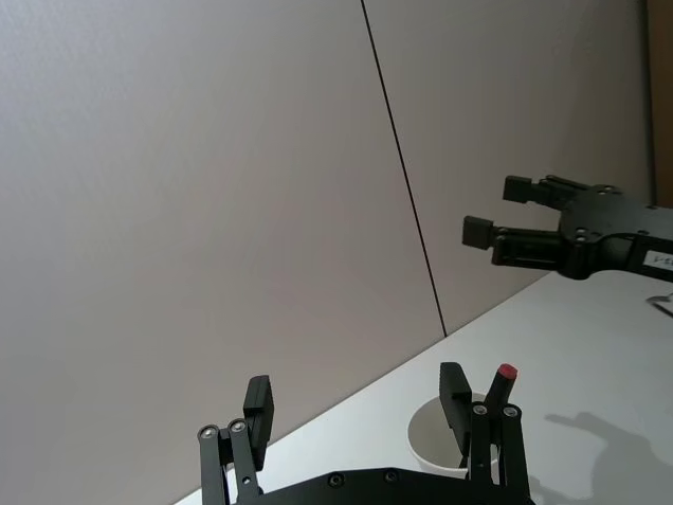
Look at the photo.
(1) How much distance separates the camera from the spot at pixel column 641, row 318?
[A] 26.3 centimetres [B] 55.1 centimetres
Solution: B
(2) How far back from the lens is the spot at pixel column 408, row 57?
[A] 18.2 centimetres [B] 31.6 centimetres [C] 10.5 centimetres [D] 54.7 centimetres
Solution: D
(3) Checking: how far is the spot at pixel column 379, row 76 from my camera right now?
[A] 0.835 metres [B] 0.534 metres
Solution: B
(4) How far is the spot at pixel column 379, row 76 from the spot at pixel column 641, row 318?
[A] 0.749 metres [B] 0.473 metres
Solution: B
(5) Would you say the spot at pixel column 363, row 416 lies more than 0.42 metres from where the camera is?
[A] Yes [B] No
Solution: A
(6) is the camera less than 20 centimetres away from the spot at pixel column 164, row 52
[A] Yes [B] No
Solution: B
